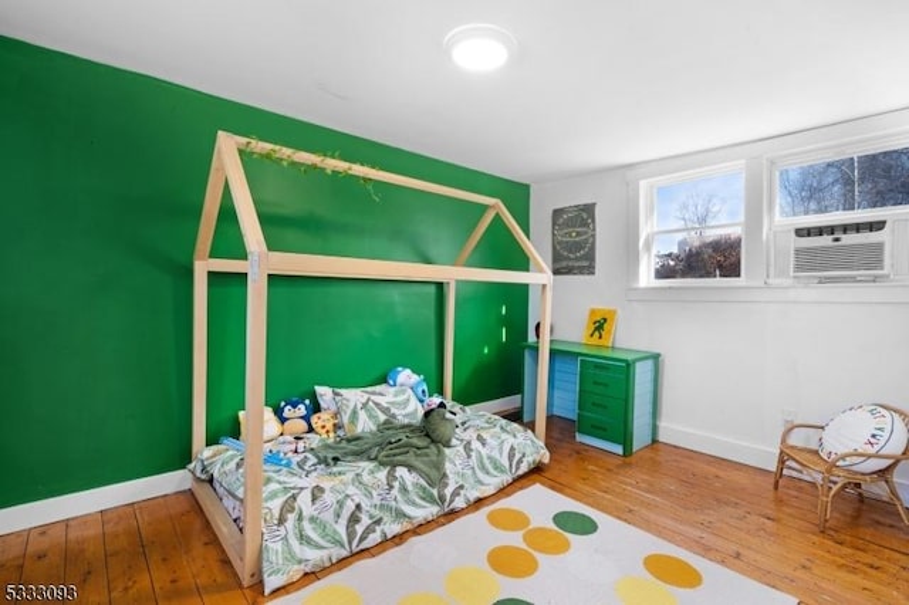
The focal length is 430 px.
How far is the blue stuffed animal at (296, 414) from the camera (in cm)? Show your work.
Opposite edges: (294, 398), (294, 436)
Actual span ≈ 24.4 cm
Apparent span = 436 − 398 = 38 px
Distance from the camera = focal length × actual span ÷ apparent span = 430 × 24.4 ÷ 38 = 276.1 cm
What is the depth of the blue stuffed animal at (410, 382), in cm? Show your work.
Opposite edges: (387, 373), (429, 396)
Actual span ≈ 37.3 cm
Apparent span = √((429 − 387)² + (396 − 373)²) = 48 px
Distance from the camera = focal length × actual span ÷ apparent span = 430 × 37.3 ÷ 48 = 334.1 cm
